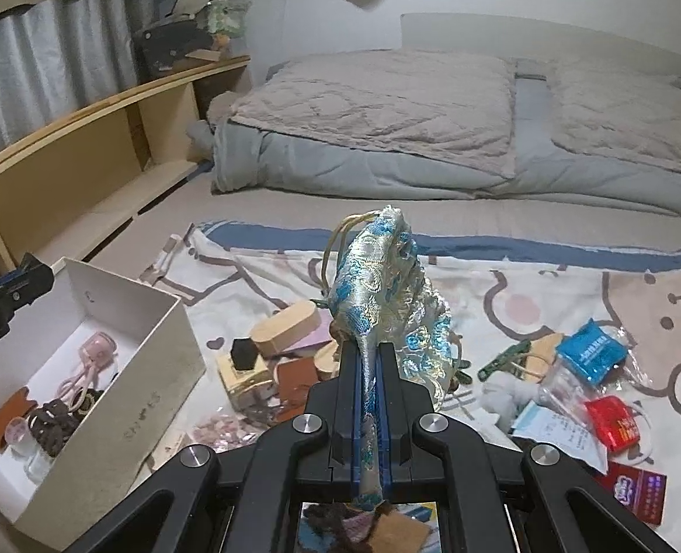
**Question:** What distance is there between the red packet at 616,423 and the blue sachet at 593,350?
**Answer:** 9 cm.

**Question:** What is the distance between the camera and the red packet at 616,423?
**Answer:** 26 cm.

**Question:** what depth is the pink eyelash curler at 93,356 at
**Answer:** 39 cm.

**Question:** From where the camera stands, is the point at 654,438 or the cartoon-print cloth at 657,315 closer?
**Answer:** The point at 654,438.

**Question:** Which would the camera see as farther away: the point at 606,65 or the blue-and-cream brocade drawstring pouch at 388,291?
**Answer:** The point at 606,65.

